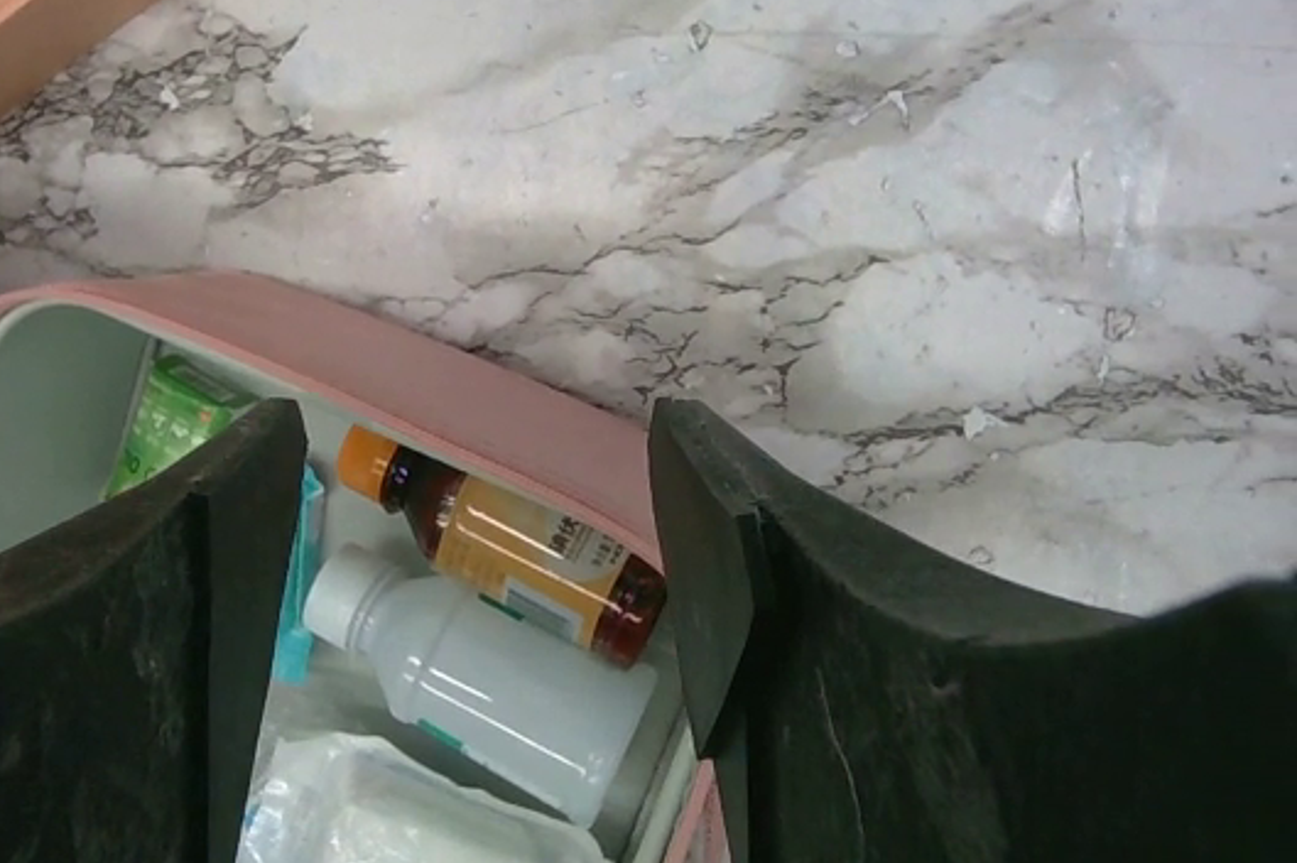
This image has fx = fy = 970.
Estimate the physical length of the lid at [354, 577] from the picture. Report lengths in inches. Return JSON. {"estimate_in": 1.1}
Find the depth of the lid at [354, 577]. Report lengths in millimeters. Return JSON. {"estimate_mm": 286}
